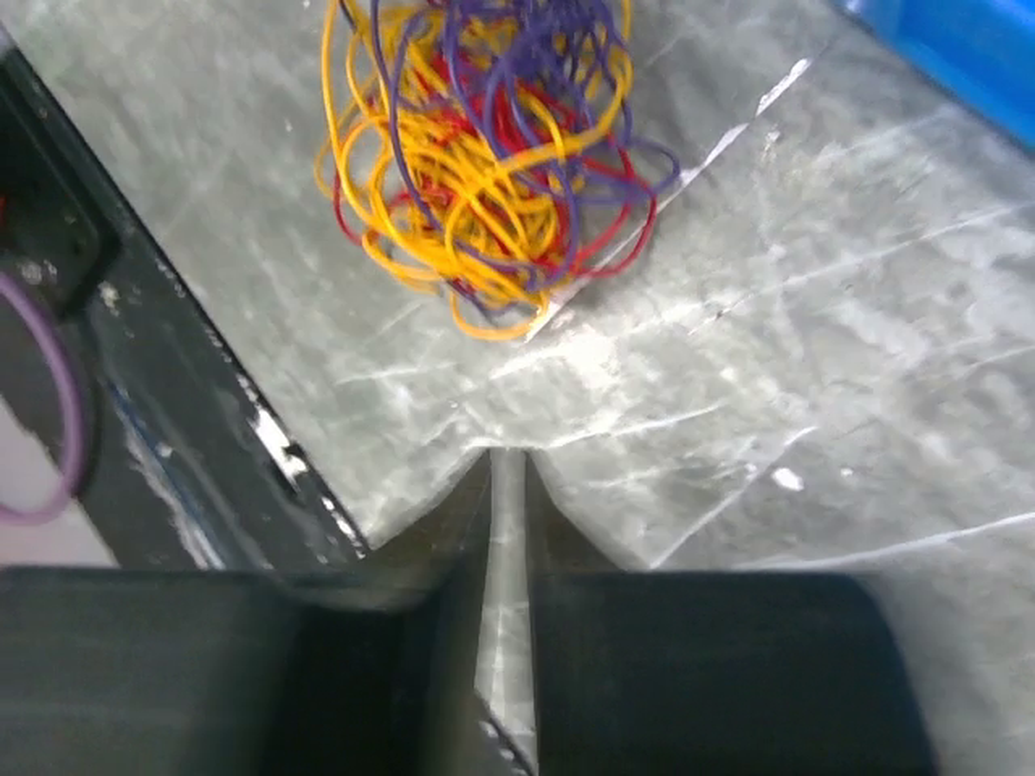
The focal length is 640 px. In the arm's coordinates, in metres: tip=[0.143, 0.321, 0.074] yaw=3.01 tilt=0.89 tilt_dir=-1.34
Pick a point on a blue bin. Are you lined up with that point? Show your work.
Blue bin: pixel (972, 44)
Where the gripper would land, going straight down: (590, 432)
Gap right in the picture ≈ 0.093 m
Gap up in the picture ≈ 0.087 m
Picture right, in the arm's axes = (cos(yaw), sin(yaw)) = (cos(3.01), sin(3.01)) = (-0.991, 0.131)
Picture up, in the arm's axes = (-sin(yaw), cos(yaw)) = (-0.131, -0.991)
Move = gap right × picture right + gap up × picture up = 0.093 × (-0.991, 0.131) + 0.087 × (-0.131, -0.991) = (-0.104, -0.074) m
Goal = tip + move = (0.143, 0.321) + (-0.104, -0.074) = (0.039, 0.247) m
Distance to move = √((-0.104)² + (-0.074)²) = 0.128 m
Lined up (within 0.02 m)? 0.128 ≥ 0.02, so no
